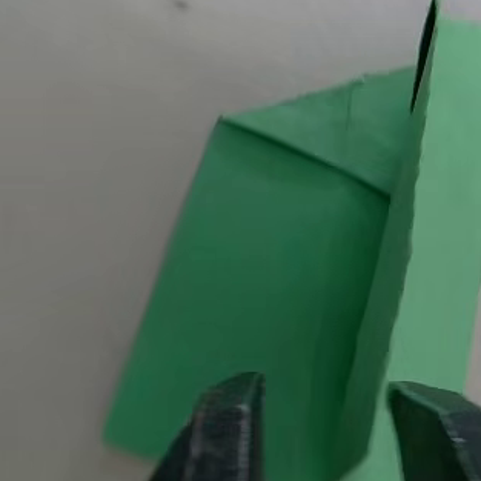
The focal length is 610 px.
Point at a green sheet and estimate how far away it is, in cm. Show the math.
Position in the image: (326, 257)
Opposite edges: (186, 201), (477, 291)
Apparent span = sqrt((477 - 186)**2 + (291 - 201)**2) = 305 px
True span ~ 6.7 cm
Distance = focal length * true span / apparent span = 610 * 6.7 / 305 = 13.4 cm
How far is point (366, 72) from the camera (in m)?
0.15
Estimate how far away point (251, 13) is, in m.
0.14
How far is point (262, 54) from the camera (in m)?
0.14
